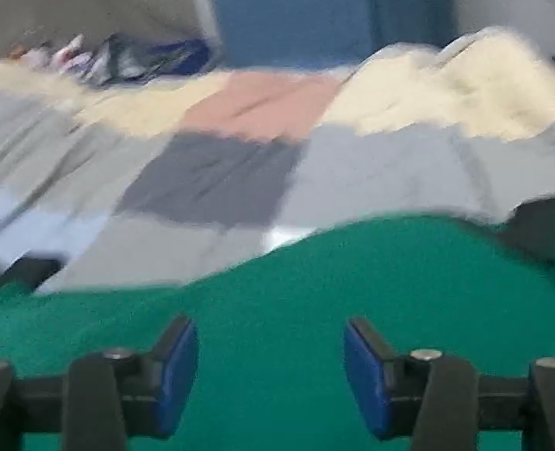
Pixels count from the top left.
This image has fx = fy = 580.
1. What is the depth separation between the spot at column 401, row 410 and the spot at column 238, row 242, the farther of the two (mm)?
approx. 381 mm
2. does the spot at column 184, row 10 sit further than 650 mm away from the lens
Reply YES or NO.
YES
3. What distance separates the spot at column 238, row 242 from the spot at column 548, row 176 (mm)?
approx. 262 mm
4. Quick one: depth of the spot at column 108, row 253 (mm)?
approx. 494 mm
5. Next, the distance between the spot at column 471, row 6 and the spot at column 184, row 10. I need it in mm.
approx. 1436 mm
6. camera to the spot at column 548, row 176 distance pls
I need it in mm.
approx. 443 mm
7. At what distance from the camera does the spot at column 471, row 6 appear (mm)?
approx. 2317 mm
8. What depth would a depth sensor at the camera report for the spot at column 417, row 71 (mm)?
approx. 658 mm
